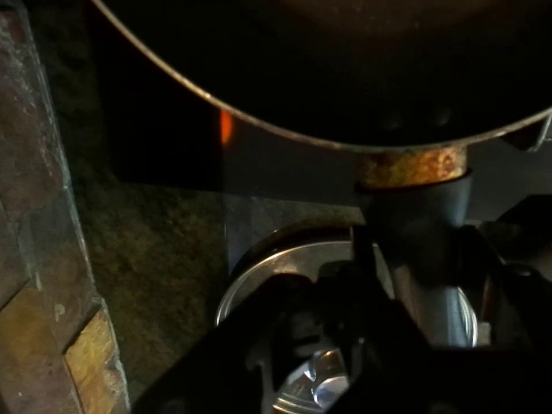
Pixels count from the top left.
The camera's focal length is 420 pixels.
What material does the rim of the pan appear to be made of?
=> Metal
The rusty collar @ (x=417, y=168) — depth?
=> It's 138mm away.
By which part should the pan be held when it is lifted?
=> By its handle
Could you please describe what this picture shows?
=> The picture shows a dimly lit view from above of a dark pan with a worn, rusty-looking band where its handle joins, a round shiny metal object below it, dark gripper parts in the foreground, and a patterned tile-like surface at the left.
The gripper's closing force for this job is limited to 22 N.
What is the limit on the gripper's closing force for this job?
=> 22 N
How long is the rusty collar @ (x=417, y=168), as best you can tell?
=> It's about 36mm long.
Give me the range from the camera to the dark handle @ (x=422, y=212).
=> Its depth is about 144mm.
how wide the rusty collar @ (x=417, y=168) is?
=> It's about 11mm across.
